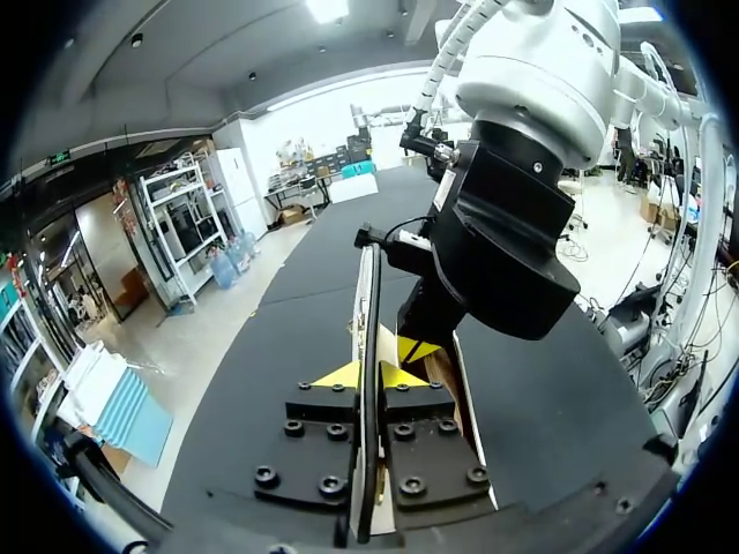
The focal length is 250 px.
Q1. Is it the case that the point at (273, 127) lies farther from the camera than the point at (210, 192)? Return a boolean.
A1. true

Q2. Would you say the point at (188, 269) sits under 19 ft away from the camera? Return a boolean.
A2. true

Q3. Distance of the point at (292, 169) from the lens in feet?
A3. about 16.0 ft

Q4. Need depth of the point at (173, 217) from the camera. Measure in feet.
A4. about 8.4 ft

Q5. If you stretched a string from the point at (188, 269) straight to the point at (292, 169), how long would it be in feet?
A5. about 10.4 ft

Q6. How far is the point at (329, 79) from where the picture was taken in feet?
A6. about 12.7 ft

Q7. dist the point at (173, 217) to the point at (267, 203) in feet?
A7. about 8.1 ft

